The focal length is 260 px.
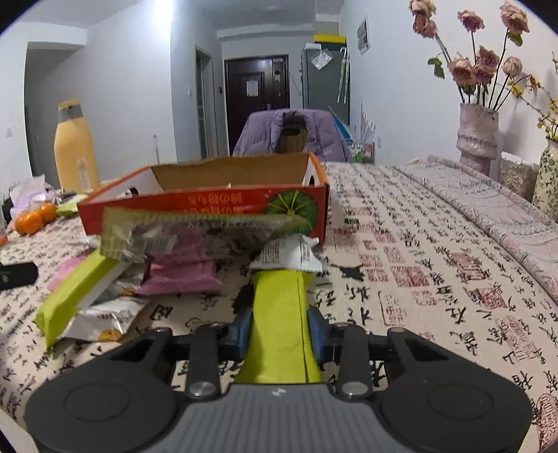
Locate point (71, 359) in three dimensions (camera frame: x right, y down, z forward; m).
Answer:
(-0.164, 0.084, 0.141)

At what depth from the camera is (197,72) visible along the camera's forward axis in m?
2.993

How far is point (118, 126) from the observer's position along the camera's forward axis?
94.65 inches

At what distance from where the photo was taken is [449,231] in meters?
0.313

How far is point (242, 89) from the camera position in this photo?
4.052 m

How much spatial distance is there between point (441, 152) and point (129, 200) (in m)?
1.176

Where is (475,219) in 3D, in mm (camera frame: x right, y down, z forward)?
(317, -53, 330)

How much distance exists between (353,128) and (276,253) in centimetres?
285.2

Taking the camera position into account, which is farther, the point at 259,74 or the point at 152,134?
the point at 259,74

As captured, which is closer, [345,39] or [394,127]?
[394,127]

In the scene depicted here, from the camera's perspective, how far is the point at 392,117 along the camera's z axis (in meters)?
1.454

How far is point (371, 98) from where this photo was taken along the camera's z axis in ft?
5.956

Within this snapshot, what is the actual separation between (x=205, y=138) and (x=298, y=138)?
9.333 feet

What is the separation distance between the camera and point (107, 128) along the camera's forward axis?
240.2cm

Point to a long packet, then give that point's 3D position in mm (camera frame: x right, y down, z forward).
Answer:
(279, 314), at (0, 33, 134)

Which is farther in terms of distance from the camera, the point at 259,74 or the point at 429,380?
the point at 259,74

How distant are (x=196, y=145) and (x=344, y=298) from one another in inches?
139.30

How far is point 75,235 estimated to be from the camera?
1.159ft
